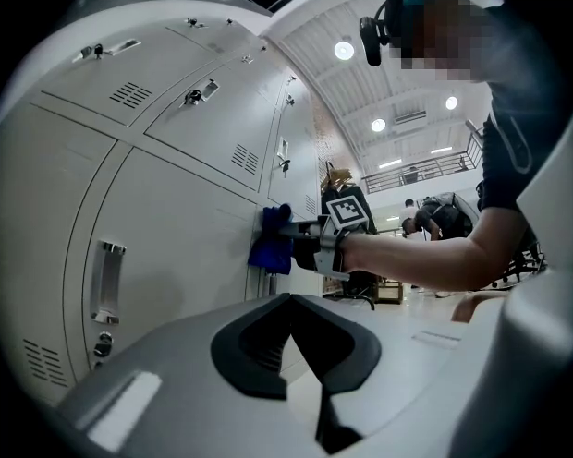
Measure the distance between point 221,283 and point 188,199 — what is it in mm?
152

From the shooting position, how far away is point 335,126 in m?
3.476

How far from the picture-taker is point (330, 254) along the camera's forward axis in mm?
246

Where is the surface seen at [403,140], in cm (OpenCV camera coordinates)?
(372.9, -284.5, 320.6)

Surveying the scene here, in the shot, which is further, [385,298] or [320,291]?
[385,298]

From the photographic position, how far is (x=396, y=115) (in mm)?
2793

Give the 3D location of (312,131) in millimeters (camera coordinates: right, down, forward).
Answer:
(156, -588, 730)

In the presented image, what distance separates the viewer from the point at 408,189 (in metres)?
3.309

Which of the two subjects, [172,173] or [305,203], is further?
[305,203]

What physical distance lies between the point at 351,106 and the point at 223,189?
15.962ft

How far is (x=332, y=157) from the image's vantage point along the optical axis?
258.7 cm

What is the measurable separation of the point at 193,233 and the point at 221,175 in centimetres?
12.7

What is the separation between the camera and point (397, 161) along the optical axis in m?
3.684

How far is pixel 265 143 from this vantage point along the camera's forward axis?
14.92 inches

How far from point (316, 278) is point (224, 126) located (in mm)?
521

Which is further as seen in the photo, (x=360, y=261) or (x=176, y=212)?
(x=360, y=261)

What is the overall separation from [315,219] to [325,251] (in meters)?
0.286

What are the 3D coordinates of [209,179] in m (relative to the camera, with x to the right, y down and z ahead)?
(-0.146, -0.093, 0.237)

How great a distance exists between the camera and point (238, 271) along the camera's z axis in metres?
0.252

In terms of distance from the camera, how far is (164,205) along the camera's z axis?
173 mm

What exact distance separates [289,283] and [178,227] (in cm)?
28.2

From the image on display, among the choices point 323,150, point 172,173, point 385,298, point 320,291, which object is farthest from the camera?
point 323,150

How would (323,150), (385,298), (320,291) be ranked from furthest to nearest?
(323,150)
(385,298)
(320,291)
